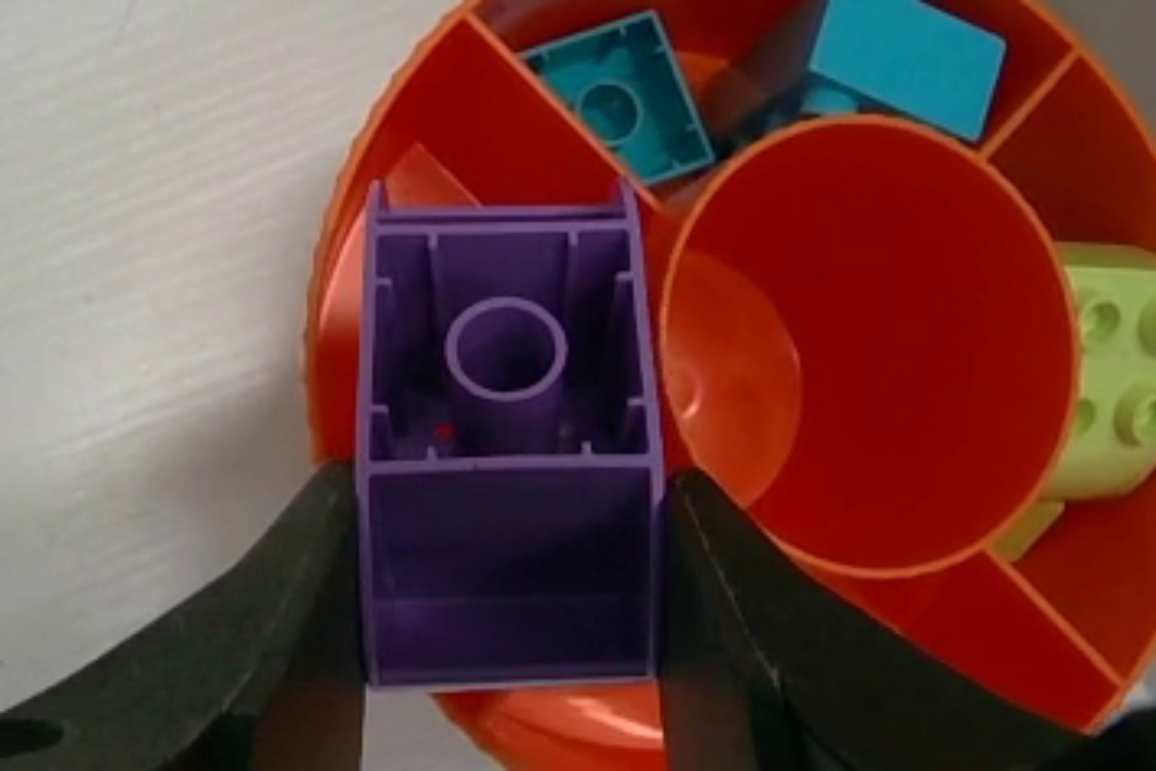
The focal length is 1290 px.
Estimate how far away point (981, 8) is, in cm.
21.6
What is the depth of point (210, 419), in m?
0.27
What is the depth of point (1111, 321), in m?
0.20
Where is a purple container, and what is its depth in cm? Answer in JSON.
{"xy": [520, 416], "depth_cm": 14.5}
